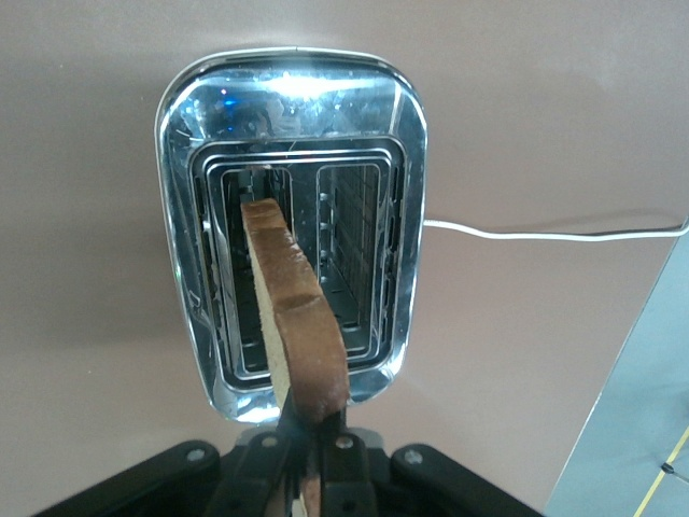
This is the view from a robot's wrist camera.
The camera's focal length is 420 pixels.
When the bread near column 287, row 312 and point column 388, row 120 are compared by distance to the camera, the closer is the bread near column 287, row 312.
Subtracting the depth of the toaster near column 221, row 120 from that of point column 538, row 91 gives 236 mm.
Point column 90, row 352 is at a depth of 442 mm.
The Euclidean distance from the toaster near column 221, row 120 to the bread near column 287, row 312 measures 120 mm.
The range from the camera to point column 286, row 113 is 215 mm.
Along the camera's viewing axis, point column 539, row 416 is 709 mm out.
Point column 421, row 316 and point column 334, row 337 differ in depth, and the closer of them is point column 334, row 337.
